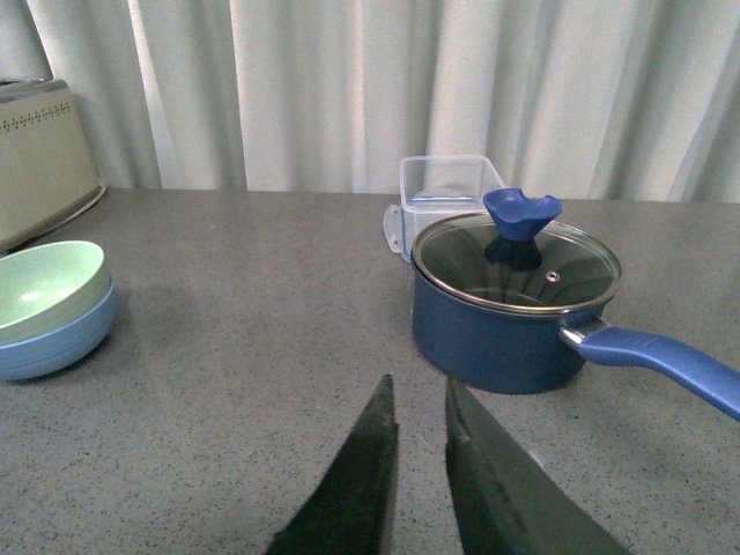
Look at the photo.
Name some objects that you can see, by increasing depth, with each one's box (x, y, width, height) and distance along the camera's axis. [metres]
blue pot with lid: [412, 188, 328, 233]; 0.324 m
blue bowl: [0, 282, 117, 98]; 0.360 m
light green bowl: [0, 240, 111, 105]; 0.442 m
beige toaster: [0, 79, 105, 174]; 0.633 m
clear plastic container: [384, 155, 121, 106]; 0.743 m

